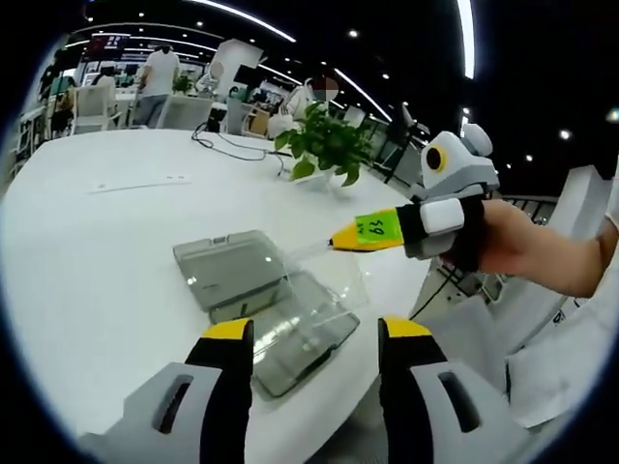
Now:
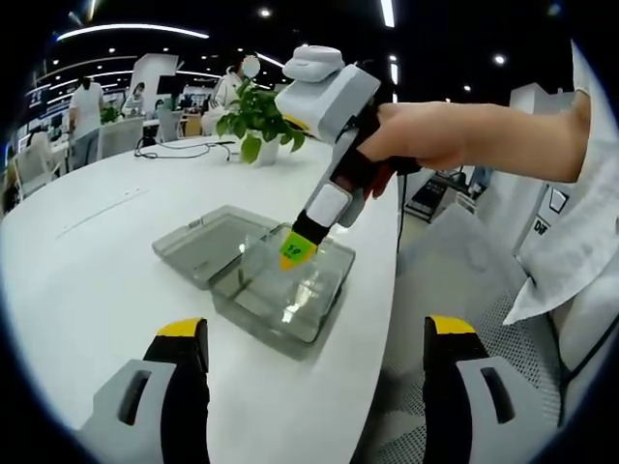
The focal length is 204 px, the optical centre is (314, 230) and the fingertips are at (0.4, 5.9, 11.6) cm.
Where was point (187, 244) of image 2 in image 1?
[206, 256]
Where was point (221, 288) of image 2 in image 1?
[221, 316]
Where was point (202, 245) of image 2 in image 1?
[220, 264]
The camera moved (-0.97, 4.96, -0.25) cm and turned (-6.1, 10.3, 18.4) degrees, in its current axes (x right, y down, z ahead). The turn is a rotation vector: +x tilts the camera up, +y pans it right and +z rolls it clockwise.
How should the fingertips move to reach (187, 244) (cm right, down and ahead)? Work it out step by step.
Match in image 1: (206, 256)
Lens distortion: too large to triangulate
Estimated depth ~ 23.7 cm
Right of the camera ~ -17.1 cm
Down from the camera ~ 1.8 cm
Offset = (right, down, depth) - fingertips = (-17.1, 1.8, 23.7) - (0.4, 5.9, 11.6) = (-17.5, -4.1, 12.1) cm
Between the fingers? no
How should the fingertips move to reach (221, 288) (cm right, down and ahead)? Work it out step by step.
Match in image 1: (221, 316)
Lens distortion: too large to triangulate
Estimated depth ~ 19.6 cm
Right of the camera ~ -9.8 cm
Down from the camera ~ 6.1 cm
Offset = (right, down, depth) - fingertips = (-9.8, 6.1, 19.6) - (0.4, 5.9, 11.6) = (-10.2, 0.2, 8.0) cm
Between the fingers? no
